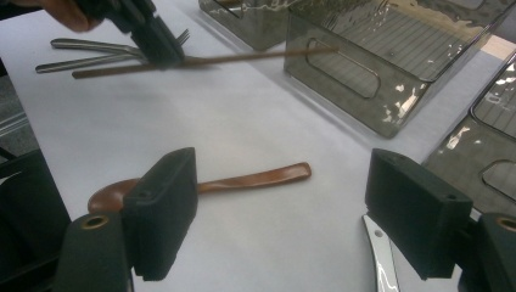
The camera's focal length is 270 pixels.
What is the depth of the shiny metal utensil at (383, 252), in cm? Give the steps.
Physical size ~ 1.5 cm
Endpoints: (372, 255), (391, 251)
Size in the image = sqrt((391 - 372)**2 + (255 - 251)**2) = 19 px
Depth = focal length * physical size / size in the image = 270 * 1.5 / 19 = 21.3 cm
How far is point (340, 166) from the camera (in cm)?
24.8
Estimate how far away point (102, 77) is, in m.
0.316
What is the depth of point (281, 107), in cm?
29.0
